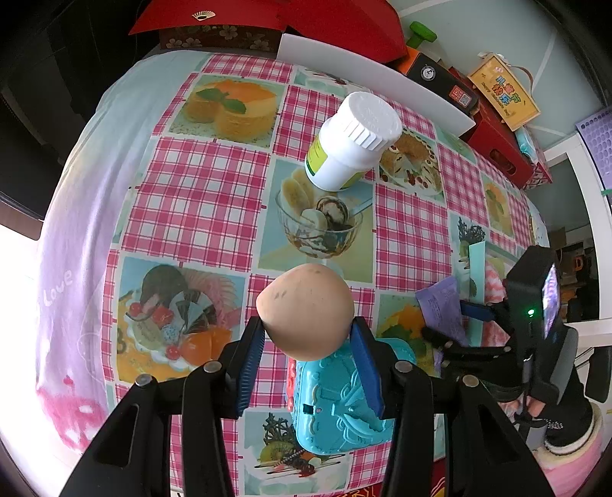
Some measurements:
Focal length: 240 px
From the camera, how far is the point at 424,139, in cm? 29.3 centimetres
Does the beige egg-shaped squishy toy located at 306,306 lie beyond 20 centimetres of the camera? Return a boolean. False
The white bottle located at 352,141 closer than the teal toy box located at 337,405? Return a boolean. False
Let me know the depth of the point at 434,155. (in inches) 11.6 inches
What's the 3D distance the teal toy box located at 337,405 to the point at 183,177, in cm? 22.4 centimetres
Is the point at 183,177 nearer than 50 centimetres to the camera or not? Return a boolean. True
